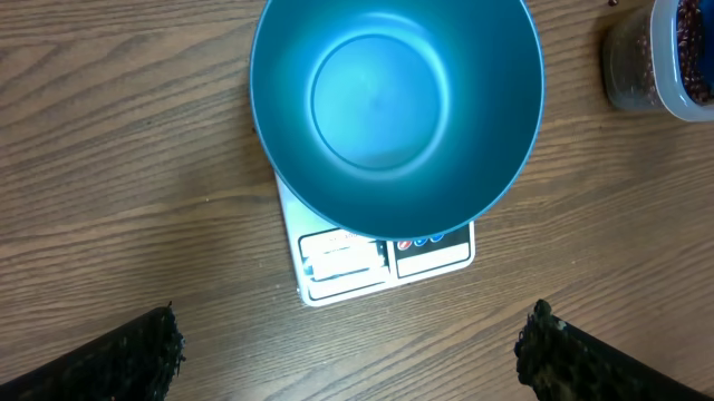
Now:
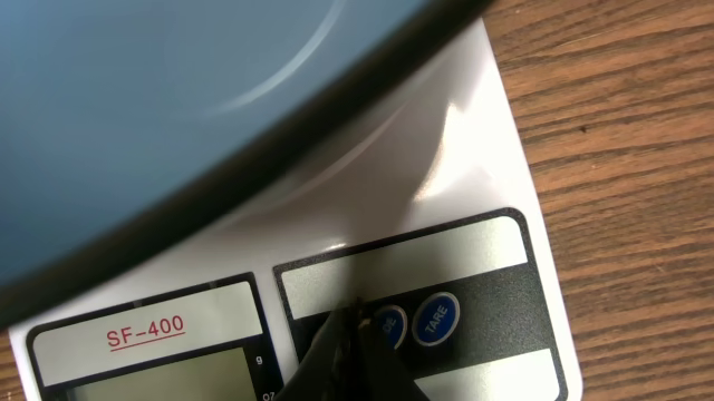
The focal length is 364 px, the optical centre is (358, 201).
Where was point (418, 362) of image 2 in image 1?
[430, 247]
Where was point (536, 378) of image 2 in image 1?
[462, 251]
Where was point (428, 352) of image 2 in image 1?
[434, 244]
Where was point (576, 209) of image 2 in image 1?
hidden
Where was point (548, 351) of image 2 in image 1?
[467, 243]
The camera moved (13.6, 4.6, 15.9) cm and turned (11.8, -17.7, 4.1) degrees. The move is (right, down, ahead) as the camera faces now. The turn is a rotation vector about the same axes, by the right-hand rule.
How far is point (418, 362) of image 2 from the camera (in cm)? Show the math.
Same point in image 1: (430, 247)
Lens distortion: small
Without the rotation = (430, 247) rotated by (-11.8, 17.7, -4.1) degrees = (574, 327)
Disparity in x = 574 - 418 = 156 px
Pixels from centre = 574 - 358 = 216 px
Depth = (focal length * move right - pixels from centre * move ahead) / disparity = (364 * 13.6 - 216 * 15.9) / 156 = (4950.4 - 3434.4) / 156 = 1516 / 156 = 9.7 cm
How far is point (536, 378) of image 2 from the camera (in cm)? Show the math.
Same point in image 1: (462, 251)
Lens distortion: small
Without the rotation = (462, 251) rotated by (-11.8, 17.7, -4.1) degrees = (618, 332)
Disparity in x = 618 - 536 = 82 px
Pixels from centre = 618 - 358 = 260 px
Depth = (focal length * move right - pixels from centre * move ahead) / disparity = (364 * 13.6 - 260 * 15.9) / 82 = (4950.4 - 4134) / 82 = 816.4 / 82 = 10.0 cm
